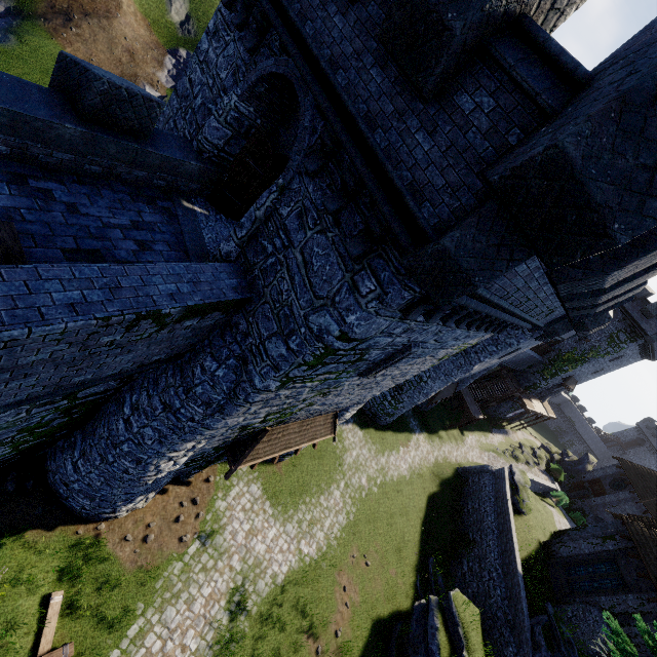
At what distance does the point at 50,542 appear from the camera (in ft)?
34.4

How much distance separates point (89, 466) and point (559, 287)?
12924 mm

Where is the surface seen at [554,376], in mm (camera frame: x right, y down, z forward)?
(29242, 6167, 42438)

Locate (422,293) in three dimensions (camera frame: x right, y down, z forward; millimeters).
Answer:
(1578, -595, 5520)

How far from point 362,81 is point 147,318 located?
16.7 ft

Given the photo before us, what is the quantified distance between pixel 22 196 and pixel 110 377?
3.58 metres

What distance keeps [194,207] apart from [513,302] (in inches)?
326

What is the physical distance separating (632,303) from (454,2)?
48.9 m

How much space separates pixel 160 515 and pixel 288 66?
15.4 meters

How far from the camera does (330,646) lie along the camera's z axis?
15125mm

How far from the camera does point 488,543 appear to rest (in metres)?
23.3

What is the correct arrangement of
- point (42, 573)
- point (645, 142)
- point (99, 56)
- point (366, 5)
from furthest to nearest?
1. point (99, 56)
2. point (42, 573)
3. point (366, 5)
4. point (645, 142)

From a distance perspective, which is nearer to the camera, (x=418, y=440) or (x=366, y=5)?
(x=366, y=5)

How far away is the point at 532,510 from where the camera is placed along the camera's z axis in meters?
28.2

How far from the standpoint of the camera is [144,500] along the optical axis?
12.3 meters

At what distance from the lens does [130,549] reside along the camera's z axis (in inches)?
467

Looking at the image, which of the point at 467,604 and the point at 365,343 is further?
the point at 467,604

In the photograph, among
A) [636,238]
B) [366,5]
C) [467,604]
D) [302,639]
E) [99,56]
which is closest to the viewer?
[636,238]

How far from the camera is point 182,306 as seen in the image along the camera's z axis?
5.77 m

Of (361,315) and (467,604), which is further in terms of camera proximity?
(467,604)

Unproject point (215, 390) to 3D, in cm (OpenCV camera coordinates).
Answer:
(-260, 142, 753)

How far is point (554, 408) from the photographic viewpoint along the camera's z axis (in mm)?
72625

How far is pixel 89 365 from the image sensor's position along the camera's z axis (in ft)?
18.9
